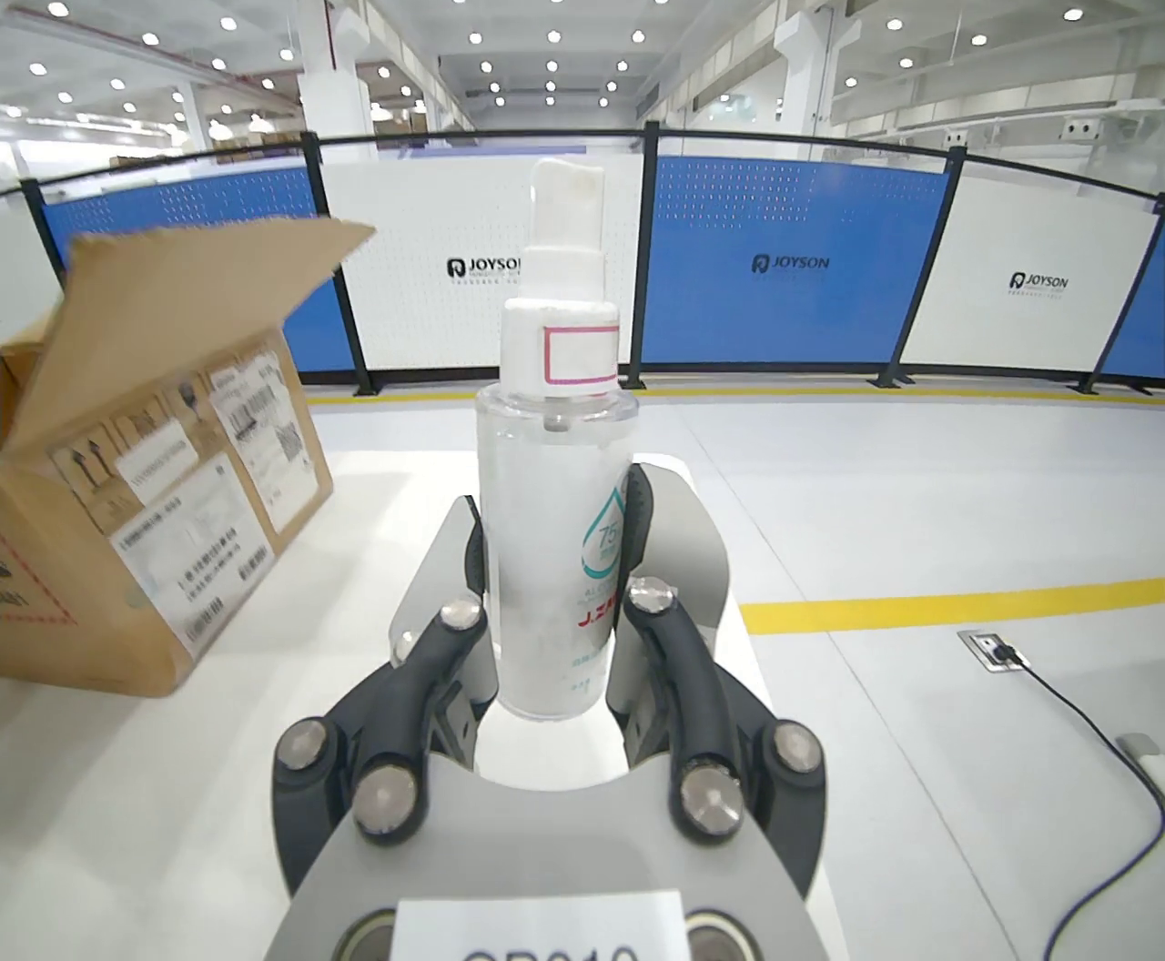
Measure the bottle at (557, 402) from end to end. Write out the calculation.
Actual span ≈ 13.5 cm
Edges: (557, 159), (557, 719)
Span in pixels = 719 - 159 = 560 px
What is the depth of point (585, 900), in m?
0.05
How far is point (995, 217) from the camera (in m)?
1.99
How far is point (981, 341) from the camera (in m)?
2.33
